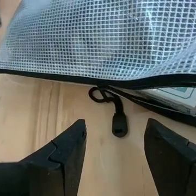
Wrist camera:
[request] Does reaching the pouch at (146, 44) mean moving the hand left or right?
[reply] right
[request] How much distance separates the camera from the pouch at (146, 44)? No need to be exact.
[reply] 12 cm
[request] In the wrist-mounted camera's frame, is an up or a down shift needed to point at the pouch at (146, 44)?
[reply] up
